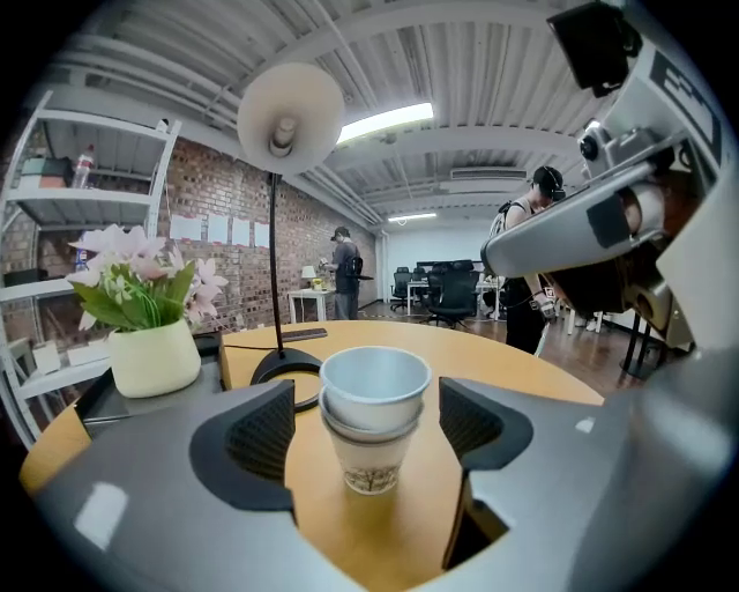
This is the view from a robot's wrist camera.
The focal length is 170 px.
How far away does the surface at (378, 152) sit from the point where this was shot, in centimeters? About 204.6 centimeters from the camera.
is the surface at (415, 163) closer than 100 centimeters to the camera no
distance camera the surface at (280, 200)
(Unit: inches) That's 80.5 inches.
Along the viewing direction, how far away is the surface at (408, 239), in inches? Estimated at 197.3 inches.
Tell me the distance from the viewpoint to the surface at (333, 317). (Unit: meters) Somewhere near 3.354 meters.
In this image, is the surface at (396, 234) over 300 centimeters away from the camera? yes
